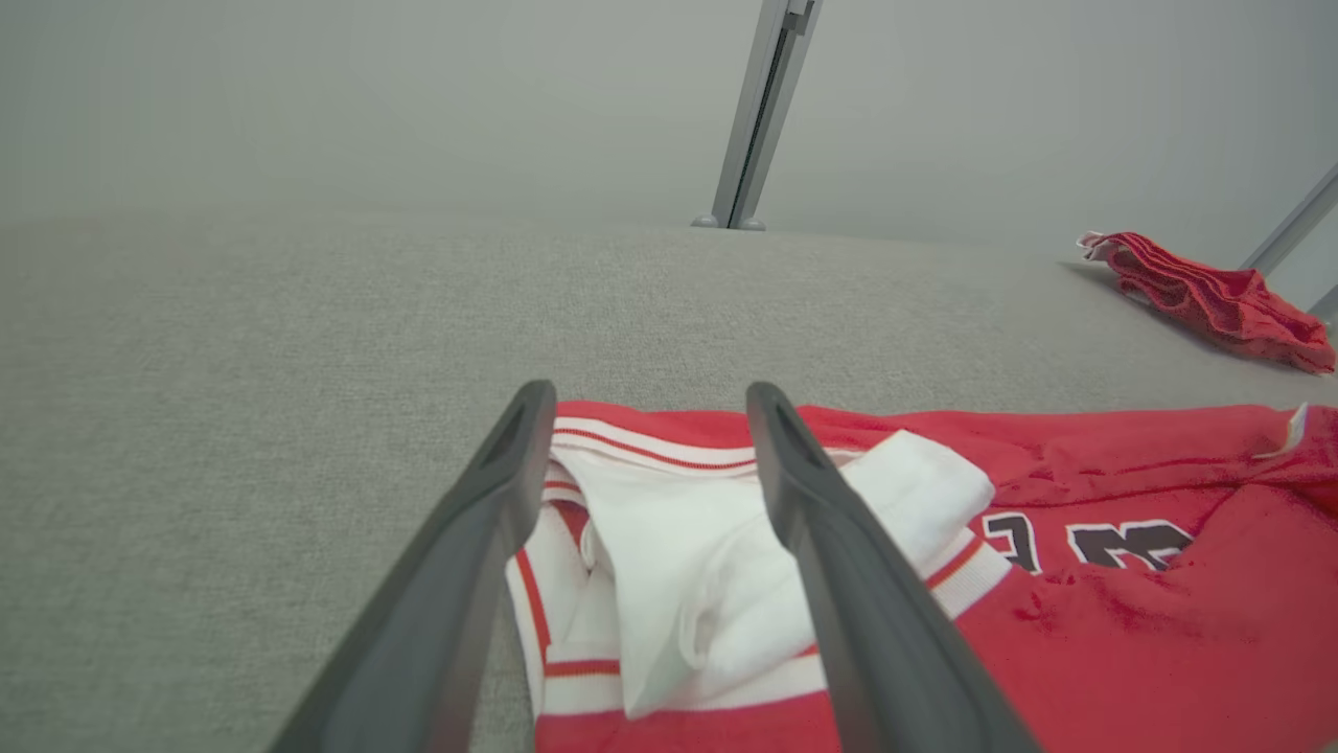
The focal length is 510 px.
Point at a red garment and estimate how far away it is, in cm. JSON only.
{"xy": [1224, 304], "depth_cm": 37.5}
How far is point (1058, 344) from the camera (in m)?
0.347
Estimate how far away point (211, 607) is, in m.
0.150
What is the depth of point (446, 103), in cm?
57.7
